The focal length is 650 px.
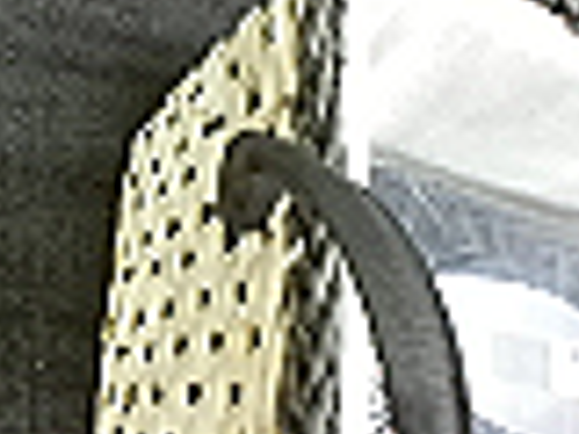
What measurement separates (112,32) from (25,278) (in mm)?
133

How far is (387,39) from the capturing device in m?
0.214

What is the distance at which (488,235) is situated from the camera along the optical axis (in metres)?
0.322

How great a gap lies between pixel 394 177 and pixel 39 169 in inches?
6.43

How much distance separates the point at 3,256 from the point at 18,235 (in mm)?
12

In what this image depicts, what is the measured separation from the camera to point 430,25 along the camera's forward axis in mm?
209

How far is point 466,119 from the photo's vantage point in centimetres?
27.4

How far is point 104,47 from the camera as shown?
32.9cm

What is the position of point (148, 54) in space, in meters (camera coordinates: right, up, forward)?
(-0.073, 0.084, 0.340)

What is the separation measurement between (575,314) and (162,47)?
0.853ft

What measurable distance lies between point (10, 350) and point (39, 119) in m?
0.108

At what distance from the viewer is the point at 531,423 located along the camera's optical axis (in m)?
0.318

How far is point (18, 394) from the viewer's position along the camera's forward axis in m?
0.271

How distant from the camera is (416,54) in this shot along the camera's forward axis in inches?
8.85

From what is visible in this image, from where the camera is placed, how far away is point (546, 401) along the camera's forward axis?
325mm

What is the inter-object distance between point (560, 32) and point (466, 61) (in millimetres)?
31

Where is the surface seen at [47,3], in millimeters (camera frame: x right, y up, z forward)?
(-118, 104, 318)

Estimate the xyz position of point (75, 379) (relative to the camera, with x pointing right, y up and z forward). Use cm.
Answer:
(-9.5, -7.3, 28.5)
